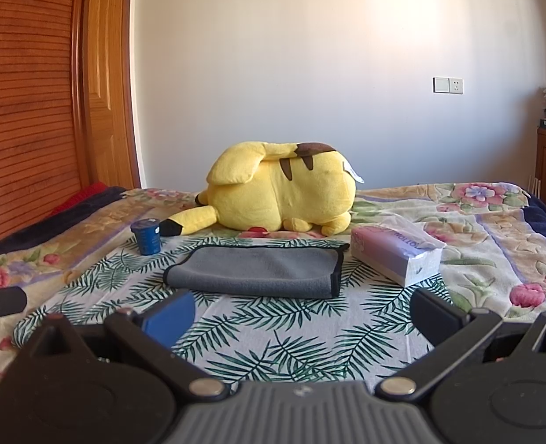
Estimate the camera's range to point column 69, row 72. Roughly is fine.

Roughly 0.9 m from the viewpoint.

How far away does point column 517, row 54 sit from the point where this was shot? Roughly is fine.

Roughly 1.2 m from the viewpoint.

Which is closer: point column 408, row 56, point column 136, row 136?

Point column 408, row 56 is nearer the lens.

